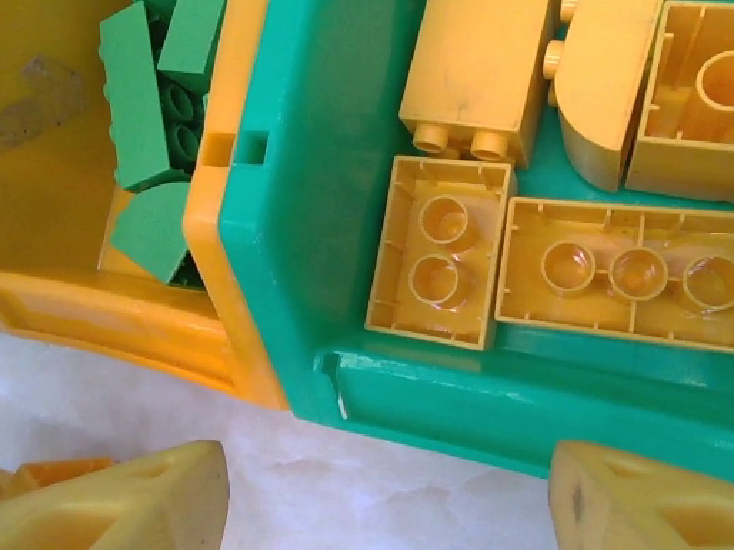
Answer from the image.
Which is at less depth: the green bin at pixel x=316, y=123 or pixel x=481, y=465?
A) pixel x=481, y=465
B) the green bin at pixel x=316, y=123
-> B)
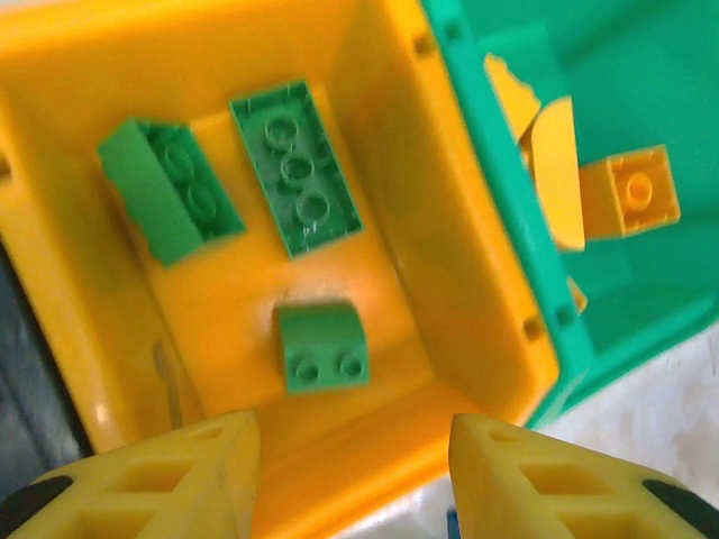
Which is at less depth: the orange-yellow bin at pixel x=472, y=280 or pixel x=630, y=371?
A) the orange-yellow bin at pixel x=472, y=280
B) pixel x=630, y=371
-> A)
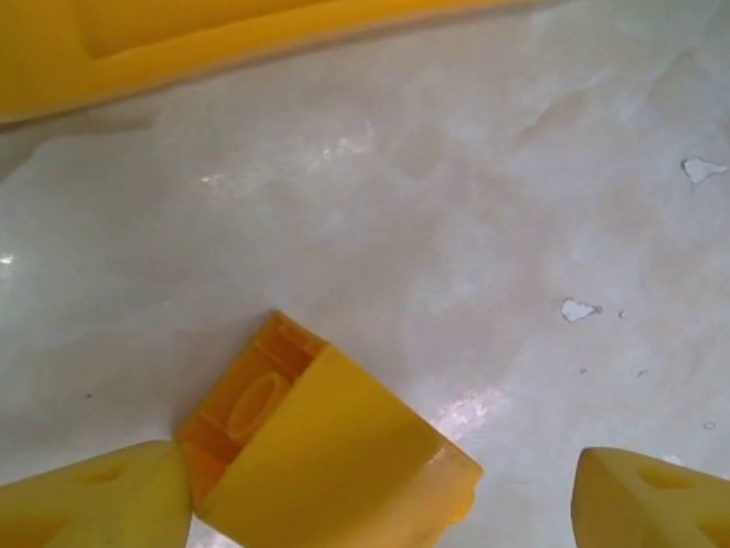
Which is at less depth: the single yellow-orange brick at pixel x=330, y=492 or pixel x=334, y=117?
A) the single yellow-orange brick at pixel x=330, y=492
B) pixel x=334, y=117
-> A)
